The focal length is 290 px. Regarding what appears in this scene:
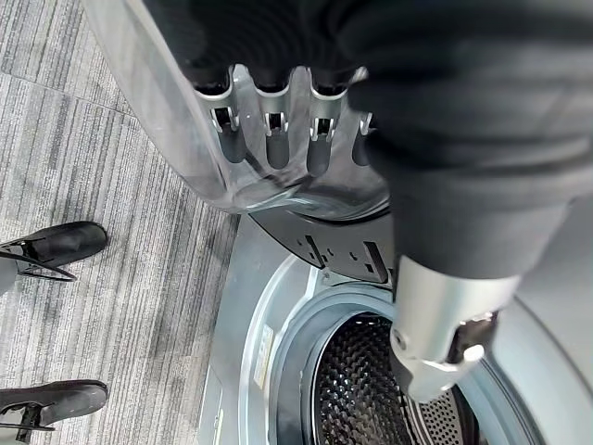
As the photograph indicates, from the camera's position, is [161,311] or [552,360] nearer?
[552,360]

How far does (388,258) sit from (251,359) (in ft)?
1.049

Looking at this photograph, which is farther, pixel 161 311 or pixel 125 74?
pixel 161 311

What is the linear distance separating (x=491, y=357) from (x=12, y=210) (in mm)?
656

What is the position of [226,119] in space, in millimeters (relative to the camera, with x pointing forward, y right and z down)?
(131, -36, -54)

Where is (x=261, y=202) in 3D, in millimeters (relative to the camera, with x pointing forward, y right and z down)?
(229, -34, -28)

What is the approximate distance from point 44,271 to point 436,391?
2.020 feet

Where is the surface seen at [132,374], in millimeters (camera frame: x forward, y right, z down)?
(553, -335, 268)

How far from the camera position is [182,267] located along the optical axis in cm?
58.2

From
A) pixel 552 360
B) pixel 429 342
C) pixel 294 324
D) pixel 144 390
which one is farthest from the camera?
pixel 144 390

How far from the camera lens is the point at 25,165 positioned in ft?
1.474

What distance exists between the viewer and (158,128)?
0.707ft

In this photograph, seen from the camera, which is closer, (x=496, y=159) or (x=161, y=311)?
(x=496, y=159)

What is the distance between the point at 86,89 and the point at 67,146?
100 millimetres

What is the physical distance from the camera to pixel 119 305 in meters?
0.533

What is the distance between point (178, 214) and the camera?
1.865 ft

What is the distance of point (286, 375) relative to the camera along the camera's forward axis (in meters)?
0.405

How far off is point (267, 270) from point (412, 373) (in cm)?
38.4

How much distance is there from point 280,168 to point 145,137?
0.472m

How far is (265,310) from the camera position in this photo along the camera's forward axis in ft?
1.453

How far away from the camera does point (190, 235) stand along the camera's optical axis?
1.914 feet

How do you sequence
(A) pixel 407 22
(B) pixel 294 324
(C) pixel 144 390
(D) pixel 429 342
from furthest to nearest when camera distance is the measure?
(C) pixel 144 390 > (B) pixel 294 324 > (D) pixel 429 342 > (A) pixel 407 22

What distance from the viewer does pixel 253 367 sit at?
44.4 cm
